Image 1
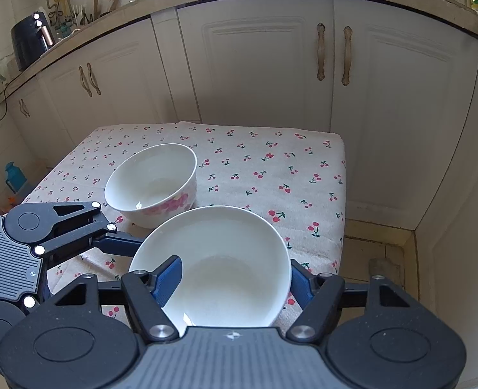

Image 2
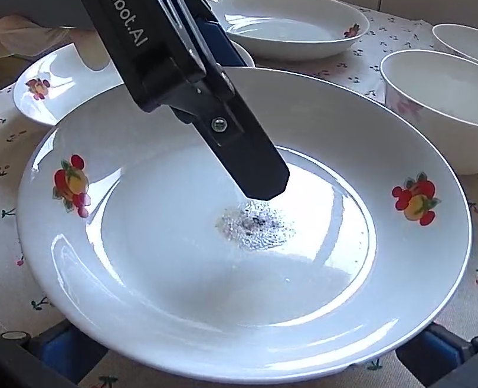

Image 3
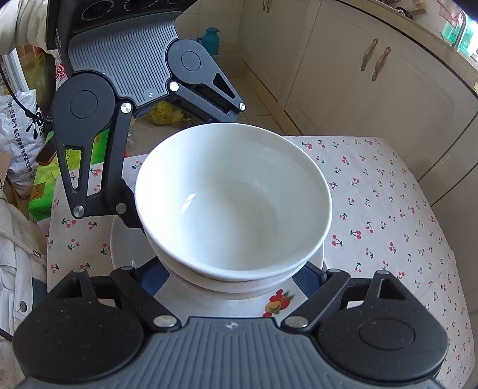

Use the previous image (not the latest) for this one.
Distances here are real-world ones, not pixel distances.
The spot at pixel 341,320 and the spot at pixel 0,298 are 16 cm apart.
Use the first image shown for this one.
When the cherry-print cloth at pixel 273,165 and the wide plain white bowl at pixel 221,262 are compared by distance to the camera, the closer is the wide plain white bowl.
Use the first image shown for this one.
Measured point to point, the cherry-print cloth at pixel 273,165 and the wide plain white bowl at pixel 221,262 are 18 cm apart.
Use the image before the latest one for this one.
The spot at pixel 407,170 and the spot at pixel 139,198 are 11 cm apart.
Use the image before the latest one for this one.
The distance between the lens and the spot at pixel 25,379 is 7 cm.
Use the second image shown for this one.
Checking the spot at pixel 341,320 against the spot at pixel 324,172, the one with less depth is the spot at pixel 341,320.
